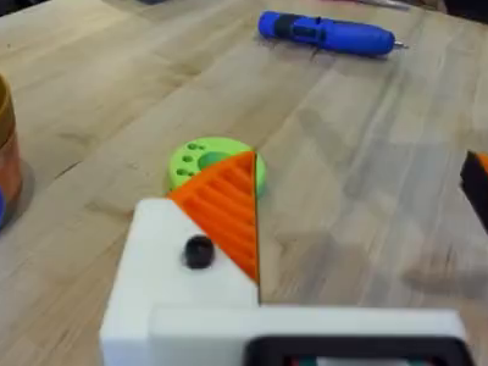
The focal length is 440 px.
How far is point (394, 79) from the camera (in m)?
0.634
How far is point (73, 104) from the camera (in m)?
0.494
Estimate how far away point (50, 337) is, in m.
0.285
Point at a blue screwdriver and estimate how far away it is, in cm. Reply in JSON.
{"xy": [348, 37], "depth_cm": 65.3}
